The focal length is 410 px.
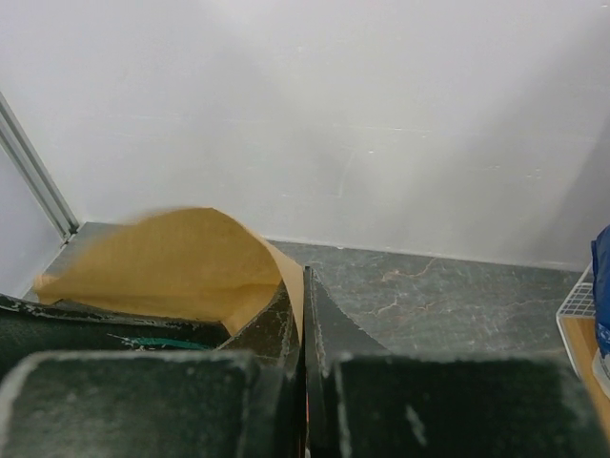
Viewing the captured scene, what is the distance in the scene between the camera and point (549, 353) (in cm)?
56.3

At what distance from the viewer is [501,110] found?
52.2 cm

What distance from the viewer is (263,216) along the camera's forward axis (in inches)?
28.88

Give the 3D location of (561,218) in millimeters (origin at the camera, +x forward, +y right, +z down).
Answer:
(613, 389, -15)

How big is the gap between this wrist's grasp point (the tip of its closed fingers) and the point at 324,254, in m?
0.579

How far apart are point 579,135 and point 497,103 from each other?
117 millimetres

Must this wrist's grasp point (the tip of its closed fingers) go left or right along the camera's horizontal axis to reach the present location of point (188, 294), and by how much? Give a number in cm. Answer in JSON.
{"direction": "left", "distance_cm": 4.4}

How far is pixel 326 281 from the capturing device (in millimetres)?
683

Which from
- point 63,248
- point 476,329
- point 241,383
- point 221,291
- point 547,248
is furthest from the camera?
point 63,248

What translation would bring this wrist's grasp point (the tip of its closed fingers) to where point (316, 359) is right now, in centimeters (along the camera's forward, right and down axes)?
(-7.7, 0.3, 0.5)

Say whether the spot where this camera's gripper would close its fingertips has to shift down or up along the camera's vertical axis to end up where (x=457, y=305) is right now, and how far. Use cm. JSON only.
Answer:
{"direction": "down", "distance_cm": 10.0}

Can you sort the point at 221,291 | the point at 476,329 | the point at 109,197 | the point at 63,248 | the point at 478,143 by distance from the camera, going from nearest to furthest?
the point at 221,291
the point at 478,143
the point at 476,329
the point at 109,197
the point at 63,248

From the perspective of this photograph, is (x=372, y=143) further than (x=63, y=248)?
No

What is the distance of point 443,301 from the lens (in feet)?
2.089

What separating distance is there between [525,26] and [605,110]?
0.503 ft

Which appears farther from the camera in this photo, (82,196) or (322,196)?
(82,196)

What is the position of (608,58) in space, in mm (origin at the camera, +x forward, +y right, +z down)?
(457, 344, -193)

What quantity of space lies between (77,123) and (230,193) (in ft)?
0.890

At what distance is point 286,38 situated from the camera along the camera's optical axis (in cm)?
51.7

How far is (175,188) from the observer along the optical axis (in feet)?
2.400

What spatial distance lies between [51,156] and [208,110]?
0.340m

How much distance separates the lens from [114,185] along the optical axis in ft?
2.486

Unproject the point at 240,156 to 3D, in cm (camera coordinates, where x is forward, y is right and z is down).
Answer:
(65.6, -10.2, -11.6)

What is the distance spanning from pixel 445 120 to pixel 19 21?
0.602 m

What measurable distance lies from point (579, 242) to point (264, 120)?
0.525 metres

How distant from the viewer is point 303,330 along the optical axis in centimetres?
9.1
